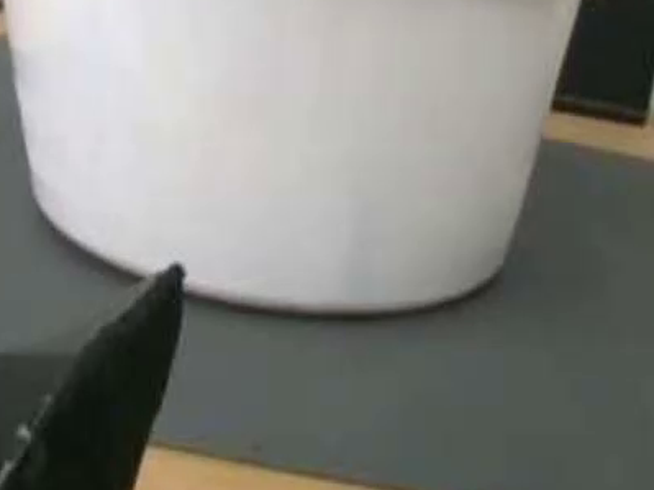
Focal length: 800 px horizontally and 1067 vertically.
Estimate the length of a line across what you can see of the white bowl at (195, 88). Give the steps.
Physical size: about 18.2 cm
Edges: (12, 52), (533, 156)
Size in pixels = sqrt((533 - 12)^2 + (156 - 52)^2) = 531 px
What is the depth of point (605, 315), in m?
0.328
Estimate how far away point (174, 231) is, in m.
0.255
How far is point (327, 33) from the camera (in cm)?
23.0
